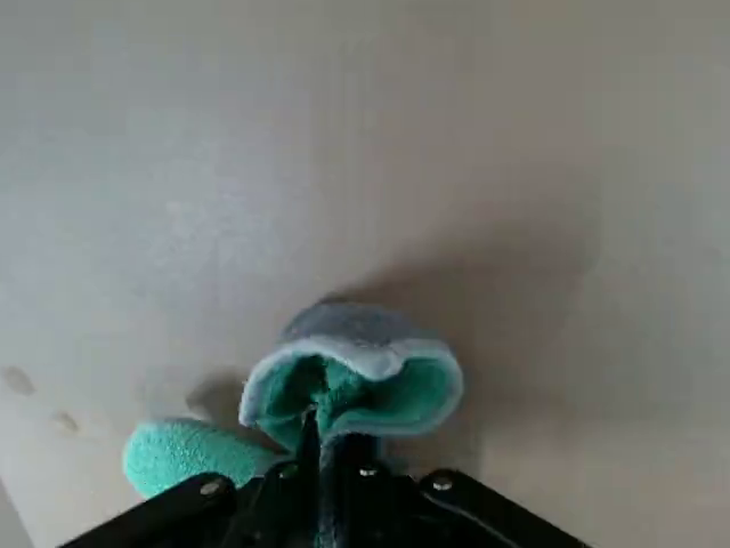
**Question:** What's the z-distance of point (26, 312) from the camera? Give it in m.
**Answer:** It's about 0.193 meters away.

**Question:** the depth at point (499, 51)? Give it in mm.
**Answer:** It's roughly 101 millimeters from the lens.

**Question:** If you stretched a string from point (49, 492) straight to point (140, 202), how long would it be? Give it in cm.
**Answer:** About 20.6 centimeters, straight-line.

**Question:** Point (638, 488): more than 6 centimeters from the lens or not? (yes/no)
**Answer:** Yes.

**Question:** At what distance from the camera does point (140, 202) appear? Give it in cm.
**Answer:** Point (140, 202) sits about 15.0 centimeters away.

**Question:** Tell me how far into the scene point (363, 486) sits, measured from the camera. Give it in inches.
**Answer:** Its depth is about 4.0 inches.

